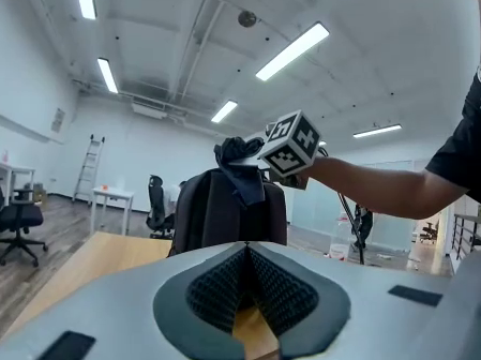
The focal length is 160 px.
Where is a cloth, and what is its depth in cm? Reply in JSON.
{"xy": [245, 178], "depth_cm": 35.4}
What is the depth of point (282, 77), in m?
3.40
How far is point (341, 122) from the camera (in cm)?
468.8
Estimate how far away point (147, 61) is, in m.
2.86
